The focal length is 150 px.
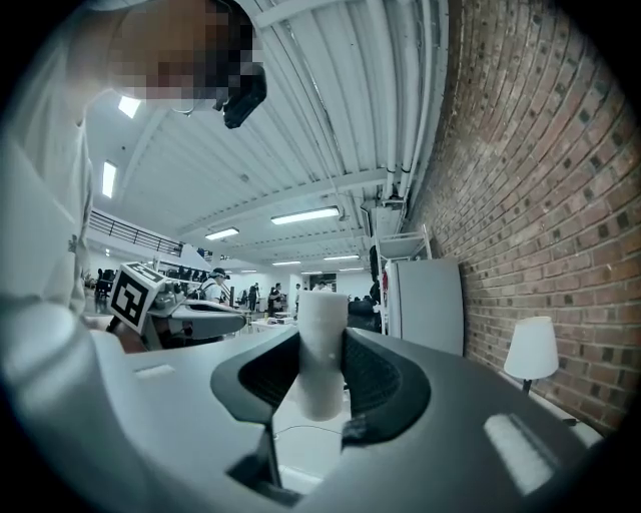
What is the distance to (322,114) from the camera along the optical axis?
1.16 m

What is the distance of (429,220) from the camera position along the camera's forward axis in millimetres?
1516

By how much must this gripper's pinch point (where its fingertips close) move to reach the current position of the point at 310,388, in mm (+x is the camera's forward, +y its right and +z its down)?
(-26, -1, 35)

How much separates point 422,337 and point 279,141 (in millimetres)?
2302

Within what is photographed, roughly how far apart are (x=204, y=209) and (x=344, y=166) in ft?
9.67

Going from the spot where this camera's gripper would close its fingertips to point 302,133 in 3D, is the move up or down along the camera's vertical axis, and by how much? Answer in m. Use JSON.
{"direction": "up", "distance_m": 1.365}

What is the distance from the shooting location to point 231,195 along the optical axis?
237.6 cm

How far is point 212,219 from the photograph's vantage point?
2886mm

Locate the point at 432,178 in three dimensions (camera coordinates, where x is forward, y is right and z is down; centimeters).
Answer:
(123.9, 109.9, -76.3)

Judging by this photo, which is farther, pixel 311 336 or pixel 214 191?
pixel 214 191

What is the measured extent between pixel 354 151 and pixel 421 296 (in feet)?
5.62

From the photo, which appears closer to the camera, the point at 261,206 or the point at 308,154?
the point at 308,154

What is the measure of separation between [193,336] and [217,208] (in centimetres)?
344.1

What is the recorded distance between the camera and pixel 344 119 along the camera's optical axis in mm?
1217

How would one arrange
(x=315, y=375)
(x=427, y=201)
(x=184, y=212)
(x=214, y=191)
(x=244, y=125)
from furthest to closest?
(x=184, y=212) → (x=214, y=191) → (x=427, y=201) → (x=244, y=125) → (x=315, y=375)

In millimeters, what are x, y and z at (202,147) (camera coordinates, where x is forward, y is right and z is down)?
(1351, -1490, -1326)

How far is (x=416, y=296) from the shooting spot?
0.97 metres

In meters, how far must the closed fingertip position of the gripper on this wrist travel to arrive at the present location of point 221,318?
0.14

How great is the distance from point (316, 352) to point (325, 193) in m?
2.22

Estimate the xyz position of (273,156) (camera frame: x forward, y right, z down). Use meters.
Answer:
(1.673, -0.618, -1.235)

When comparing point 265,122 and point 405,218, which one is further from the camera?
point 405,218

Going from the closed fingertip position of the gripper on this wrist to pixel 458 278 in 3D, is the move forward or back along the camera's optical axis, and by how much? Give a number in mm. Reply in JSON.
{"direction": "forward", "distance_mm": 785}

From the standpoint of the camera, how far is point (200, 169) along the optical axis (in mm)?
1687

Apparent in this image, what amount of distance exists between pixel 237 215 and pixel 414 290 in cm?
299.9

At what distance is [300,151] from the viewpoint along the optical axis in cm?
162.3

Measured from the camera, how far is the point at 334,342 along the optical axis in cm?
9.1

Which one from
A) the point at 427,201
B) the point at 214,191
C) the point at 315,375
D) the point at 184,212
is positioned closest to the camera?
the point at 315,375
